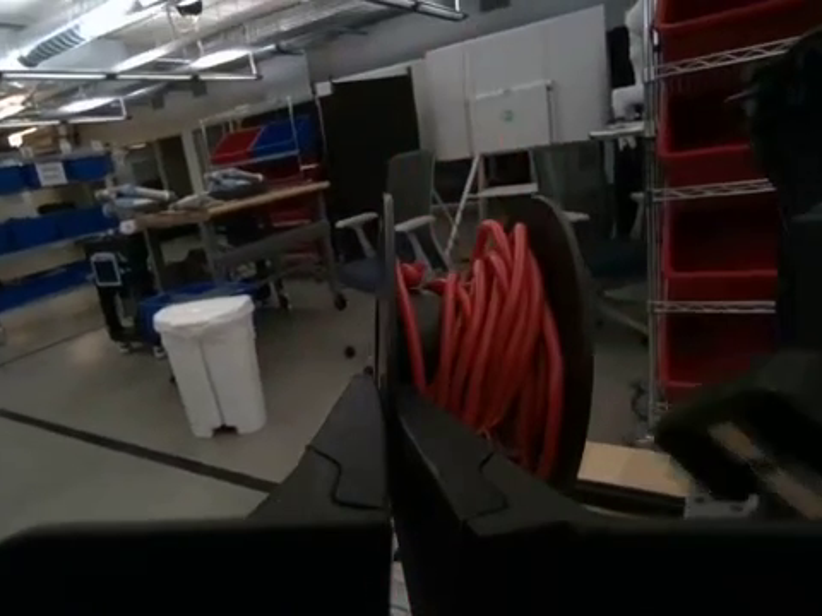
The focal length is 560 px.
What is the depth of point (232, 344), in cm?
247.9
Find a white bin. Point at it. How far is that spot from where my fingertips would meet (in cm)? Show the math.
Where the fingertips would meet: pixel (394, 409), depth ≈ 11.0 cm
White bin: pixel (208, 327), depth ≈ 241.8 cm
Ahead = object depth - fingertip depth = 241.8 - 11.0 = 230.8 cm
Right of the fingertips ≈ -59.6 cm
Down from the fingertips ≈ 4.6 cm
Total distance = √(ahead² + right² + down²) = √(230.8² + (-59.6)² + 4.6²) = 238.4 cm
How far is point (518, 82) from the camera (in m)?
4.554
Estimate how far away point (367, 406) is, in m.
0.090
